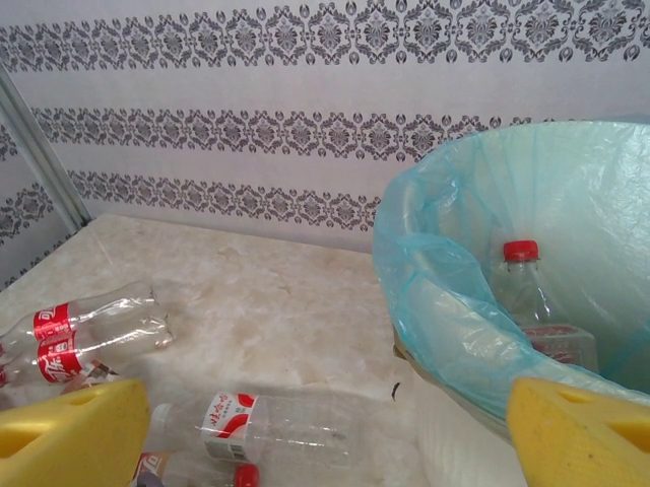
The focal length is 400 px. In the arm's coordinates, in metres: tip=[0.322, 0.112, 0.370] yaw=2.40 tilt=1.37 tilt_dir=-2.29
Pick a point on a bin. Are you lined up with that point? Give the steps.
Bin: at (446, 304)
Going straight down, the gripper lands: below the image
Offset right in the image: about 0.052 m
Offset up in the image: about 0.083 m
Image right, in the arm's axes = (cos(yaw), sin(yaw)) = (cos(2.40), sin(2.40)) = (-0.737, 0.675)
Image up, in the arm's axes = (-sin(yaw), cos(yaw)) = (-0.675, -0.737)
Move = offset right * image right + offset up * image up = 0.052 * (-0.737, 0.675) + 0.083 * (-0.675, -0.737) = (-0.094, -0.026) m
Goal = tip + move = (0.322, 0.112) + (-0.094, -0.026) = (0.228, 0.086) m
Distance to move = sqrt((-0.094)^2 + (-0.026)^2) = 0.098 m
Lined up (within 0.02 m)? 0.098 >= 0.02, so no
